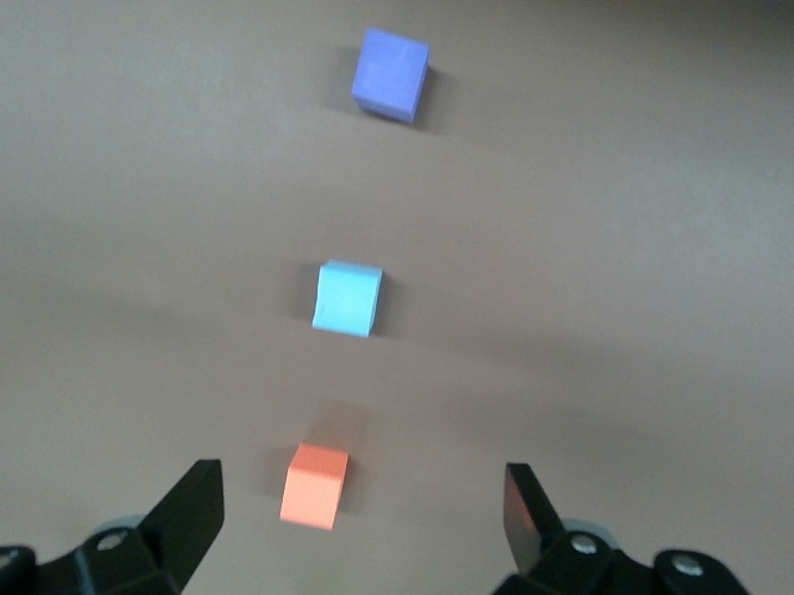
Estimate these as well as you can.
pre-approach TCP alignment for the orange block at (315, 476): Left: 3 inches; down: 7 inches
pre-approach TCP alignment for the blue block at (392, 61): Right: 0 inches; up: 10 inches
the blue block at (392, 61) ahead of fingertips along the gripper's pointing direction: 12 inches
approach-axis distance from the gripper tips to the orange block at (315, 476): 14 inches
